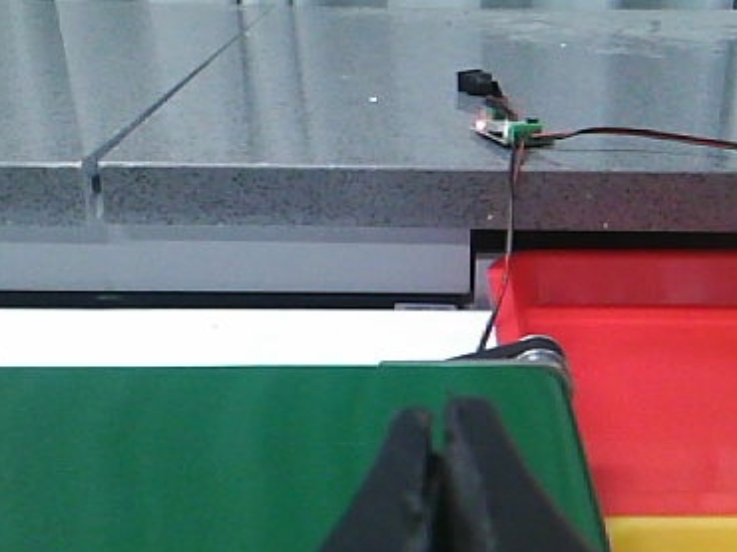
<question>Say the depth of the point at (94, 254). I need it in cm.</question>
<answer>61.7</answer>
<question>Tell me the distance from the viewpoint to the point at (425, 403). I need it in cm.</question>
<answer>37.8</answer>
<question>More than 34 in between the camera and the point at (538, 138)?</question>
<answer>nope</answer>
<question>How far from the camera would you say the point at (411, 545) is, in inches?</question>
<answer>3.3</answer>
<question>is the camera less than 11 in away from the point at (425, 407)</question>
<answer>nope</answer>
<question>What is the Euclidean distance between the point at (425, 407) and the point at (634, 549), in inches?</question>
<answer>3.7</answer>
